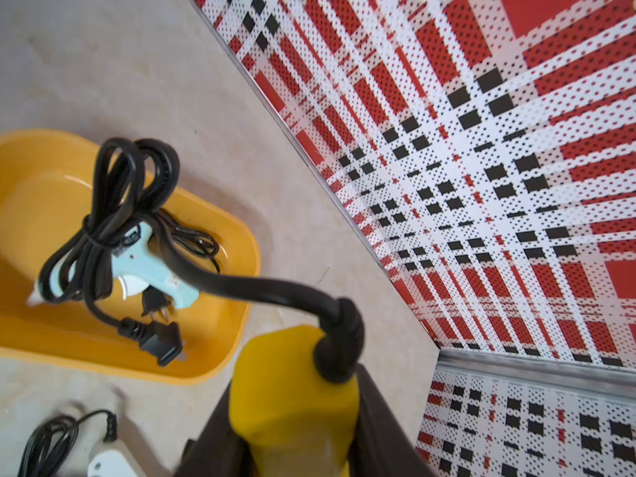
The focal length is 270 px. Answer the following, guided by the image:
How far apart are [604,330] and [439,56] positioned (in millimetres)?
460

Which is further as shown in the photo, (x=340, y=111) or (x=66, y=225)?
(x=340, y=111)

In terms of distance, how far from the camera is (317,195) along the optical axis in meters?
0.477

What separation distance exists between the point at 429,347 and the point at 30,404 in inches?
25.78

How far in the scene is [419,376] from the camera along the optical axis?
0.584 meters

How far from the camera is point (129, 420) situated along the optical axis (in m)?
0.256

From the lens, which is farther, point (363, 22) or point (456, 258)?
point (456, 258)

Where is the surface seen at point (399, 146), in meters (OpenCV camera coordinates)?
(0.124, -0.133, 0.423)

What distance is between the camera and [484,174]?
0.388 meters

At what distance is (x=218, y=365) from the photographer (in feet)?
0.863

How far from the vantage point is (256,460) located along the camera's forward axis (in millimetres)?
66

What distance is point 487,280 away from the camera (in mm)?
502

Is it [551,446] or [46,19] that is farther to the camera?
[551,446]

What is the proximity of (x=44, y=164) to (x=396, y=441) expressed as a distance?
1.102 feet

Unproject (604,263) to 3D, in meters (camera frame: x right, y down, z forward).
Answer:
(0.377, 0.031, 0.387)

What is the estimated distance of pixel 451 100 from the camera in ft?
1.144

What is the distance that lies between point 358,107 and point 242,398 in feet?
1.386
